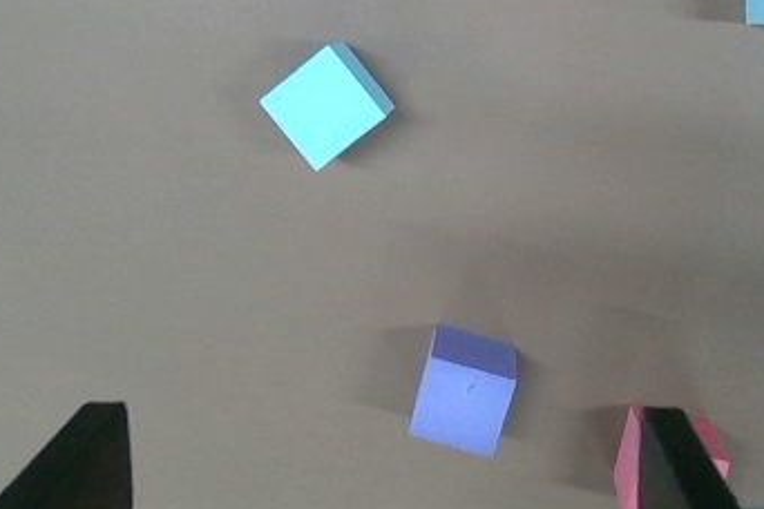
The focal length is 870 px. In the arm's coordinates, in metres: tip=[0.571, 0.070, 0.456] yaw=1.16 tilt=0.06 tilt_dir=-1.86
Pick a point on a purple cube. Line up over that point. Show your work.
Purple cube: at (468, 378)
Going straight down, the gripper lands at: (464, 154)
Gap right in the picture: about 0.002 m
Gap up in the picture: about -0.147 m
Picture right, in the arm's axes = (cos(yaw), sin(yaw)) = (cos(1.16), sin(1.16)) = (0.399, 0.917)
Picture up, in the arm's axes = (-sin(yaw), cos(yaw)) = (-0.917, 0.399)
Move = gap right * picture right + gap up * picture up = 0.002 * (0.399, 0.917) + (-0.147) * (-0.917, 0.399) = (0.136, -0.057) m
Goal = tip + move = (0.571, 0.070) + (0.136, -0.057) = (0.707, 0.013) m
Length of the move = sqrt(0.136^2 + (-0.057)^2) = 0.147 m
Lined up to begin with (within 0.02 m)? 0.147 >= 0.02, so no
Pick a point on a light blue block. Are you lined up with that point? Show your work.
Light blue block: at (329, 103)
Going straight down, the gripper lands at: (464, 154)
Gap right in the picture: about -0.085 m
Gap up in the picture: about 0.042 m
Picture right, in the arm's axes = (cos(yaw), sin(yaw)) = (cos(1.16), sin(1.16)) = (0.399, 0.917)
Picture up, in the arm's axes = (-sin(yaw), cos(yaw)) = (-0.917, 0.399)
Move = gap right * picture right + gap up * picture up = -0.085 * (0.399, 0.917) + 0.042 * (-0.917, 0.399) = (-0.072, -0.061) m
Goal = tip + move = (0.571, 0.070) + (-0.072, -0.061) = (0.499, 0.009) m
Length of the move = sqrt((-0.072)^2 + (-0.061)^2) = 0.094 m
Lined up (within 0.02 m)? 0.094 >= 0.02, so no
